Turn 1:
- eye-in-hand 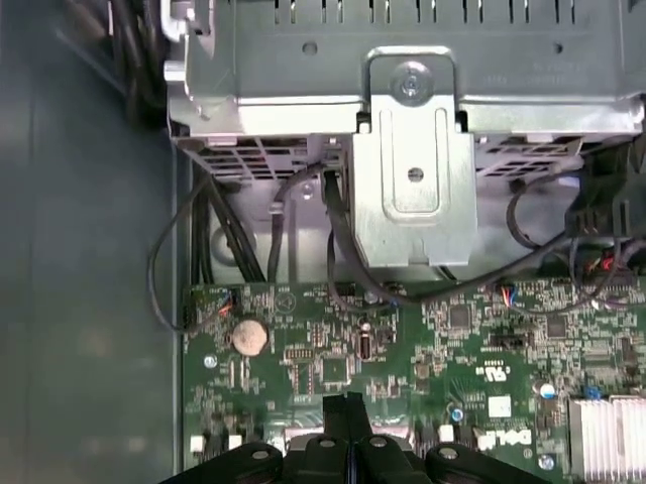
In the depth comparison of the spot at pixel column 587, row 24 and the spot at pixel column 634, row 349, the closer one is the spot at pixel column 587, row 24.
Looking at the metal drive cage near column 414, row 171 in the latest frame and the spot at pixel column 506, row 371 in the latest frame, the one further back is the spot at pixel column 506, row 371 in the latest frame.
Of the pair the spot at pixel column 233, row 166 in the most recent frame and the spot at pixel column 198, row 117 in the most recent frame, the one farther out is the spot at pixel column 233, row 166 in the most recent frame.
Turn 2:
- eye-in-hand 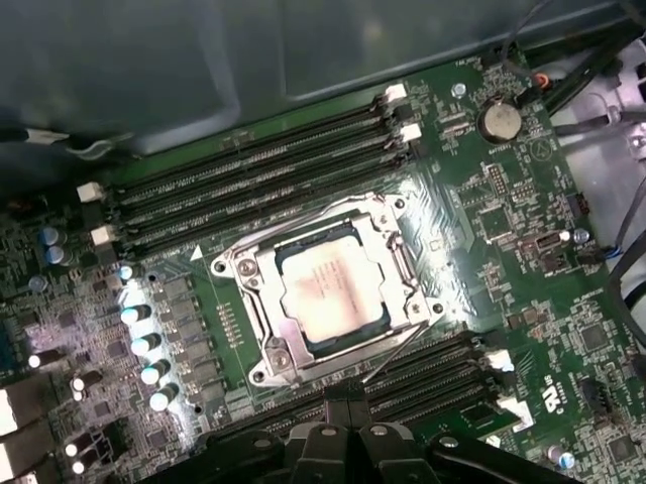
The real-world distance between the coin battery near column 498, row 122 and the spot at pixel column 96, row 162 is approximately 20 centimetres.
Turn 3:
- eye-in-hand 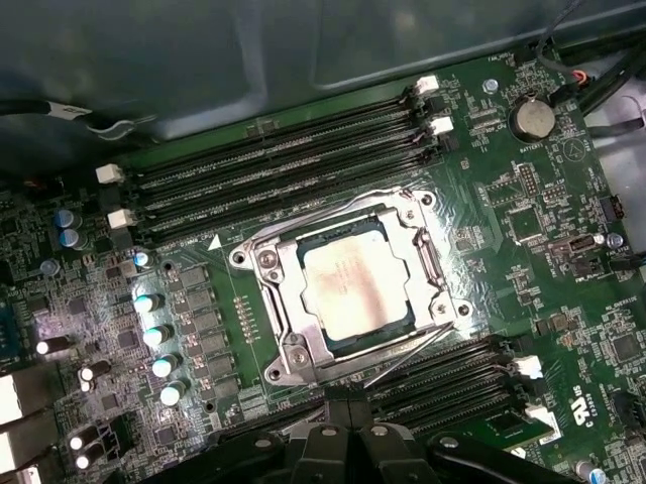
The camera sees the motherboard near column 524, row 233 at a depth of 20 centimetres.
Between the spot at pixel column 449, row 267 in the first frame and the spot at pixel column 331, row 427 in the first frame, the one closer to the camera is the spot at pixel column 331, row 427 in the first frame.
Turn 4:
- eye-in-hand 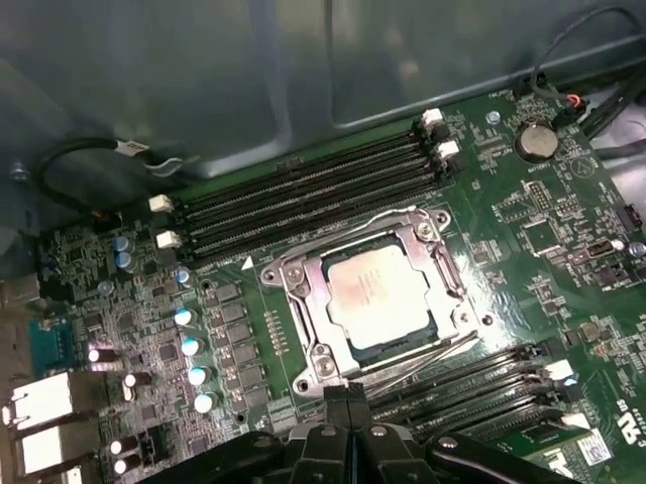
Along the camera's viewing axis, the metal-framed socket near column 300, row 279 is 20 centimetres out.
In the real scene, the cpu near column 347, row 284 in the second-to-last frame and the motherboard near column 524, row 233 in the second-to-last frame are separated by 9 centimetres, point to point.
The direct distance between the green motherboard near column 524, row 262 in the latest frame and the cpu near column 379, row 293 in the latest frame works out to 8 centimetres.
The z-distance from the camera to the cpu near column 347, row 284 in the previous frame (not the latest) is 18 centimetres.
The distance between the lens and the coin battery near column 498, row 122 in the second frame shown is 21 centimetres.
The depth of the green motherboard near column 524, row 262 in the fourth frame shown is 20 centimetres.
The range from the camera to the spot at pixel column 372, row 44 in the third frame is 17 centimetres.
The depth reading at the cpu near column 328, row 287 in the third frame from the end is 19 centimetres.
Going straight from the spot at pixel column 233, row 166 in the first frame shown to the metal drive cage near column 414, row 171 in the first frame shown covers 10 centimetres.
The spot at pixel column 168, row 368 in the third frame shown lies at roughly 17 centimetres from the camera.
